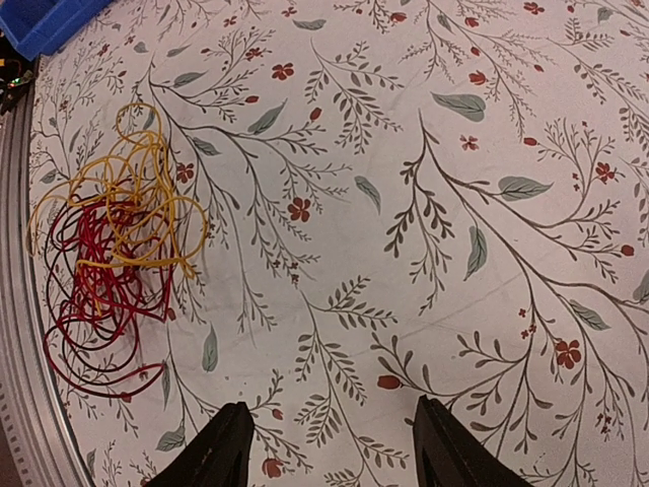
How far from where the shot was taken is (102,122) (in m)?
0.255

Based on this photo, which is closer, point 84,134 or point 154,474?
point 154,474

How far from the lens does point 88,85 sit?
0.281 metres

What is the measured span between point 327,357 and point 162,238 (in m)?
0.120

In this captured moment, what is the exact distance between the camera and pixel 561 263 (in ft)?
0.493

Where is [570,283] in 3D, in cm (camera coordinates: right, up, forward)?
(12.6, -2.2, 14.7)

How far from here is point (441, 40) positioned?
19.8cm

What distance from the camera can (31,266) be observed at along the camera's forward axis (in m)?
0.238

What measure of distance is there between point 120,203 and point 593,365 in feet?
0.991

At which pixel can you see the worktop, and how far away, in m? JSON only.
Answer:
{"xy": [427, 203], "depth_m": 0.174}

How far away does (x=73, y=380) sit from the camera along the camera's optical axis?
7.82 inches

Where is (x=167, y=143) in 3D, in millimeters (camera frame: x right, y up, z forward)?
(-114, 71, 226)

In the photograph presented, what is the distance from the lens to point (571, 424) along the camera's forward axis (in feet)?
0.422

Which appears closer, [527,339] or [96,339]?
[527,339]

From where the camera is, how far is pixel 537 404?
0.136 metres

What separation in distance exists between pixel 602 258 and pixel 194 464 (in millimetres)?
200

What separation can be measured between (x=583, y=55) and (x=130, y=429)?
1.321 feet
